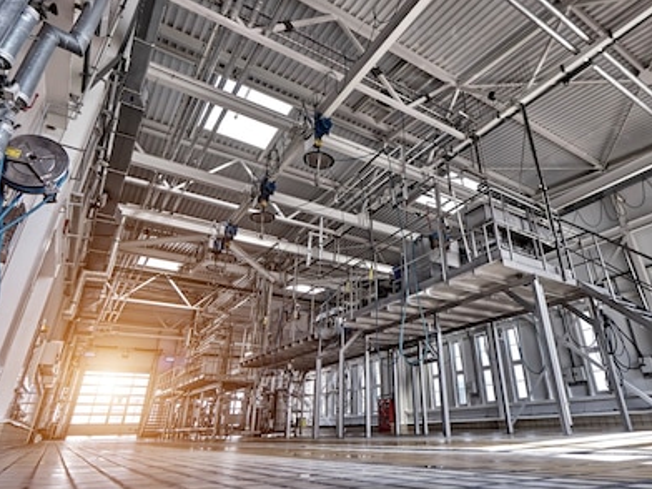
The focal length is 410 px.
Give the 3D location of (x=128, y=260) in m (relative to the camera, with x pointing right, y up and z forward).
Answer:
(-6.34, -0.43, 14.53)

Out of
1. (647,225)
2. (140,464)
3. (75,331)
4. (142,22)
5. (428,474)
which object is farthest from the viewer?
(75,331)

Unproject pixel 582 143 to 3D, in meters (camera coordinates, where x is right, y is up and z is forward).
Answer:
(6.46, 2.53, 9.31)

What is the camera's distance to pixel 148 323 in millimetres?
24073

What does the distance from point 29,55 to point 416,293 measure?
6.08m

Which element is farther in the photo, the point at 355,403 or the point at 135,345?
the point at 135,345

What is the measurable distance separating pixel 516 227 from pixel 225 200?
7.70m

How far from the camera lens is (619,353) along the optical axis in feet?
29.8

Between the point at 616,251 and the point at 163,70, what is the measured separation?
10903 mm

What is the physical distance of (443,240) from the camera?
22.5ft

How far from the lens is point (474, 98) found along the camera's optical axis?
8.17m

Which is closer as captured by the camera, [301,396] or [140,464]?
[140,464]

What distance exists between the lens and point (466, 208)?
8444mm

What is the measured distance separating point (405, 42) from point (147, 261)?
11.1m

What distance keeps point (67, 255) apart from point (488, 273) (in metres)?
8.93

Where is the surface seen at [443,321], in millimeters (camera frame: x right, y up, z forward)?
(2667, -1692, 8972)

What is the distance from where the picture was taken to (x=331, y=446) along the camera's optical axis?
5.66 metres

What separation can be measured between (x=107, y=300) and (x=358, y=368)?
992 cm

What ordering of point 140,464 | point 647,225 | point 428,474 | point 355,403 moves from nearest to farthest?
1. point 428,474
2. point 140,464
3. point 647,225
4. point 355,403

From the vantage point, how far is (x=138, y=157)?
837 centimetres

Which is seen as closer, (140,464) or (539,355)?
(140,464)

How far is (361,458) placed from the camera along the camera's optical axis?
11.3 ft

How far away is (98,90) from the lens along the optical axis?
5621 millimetres
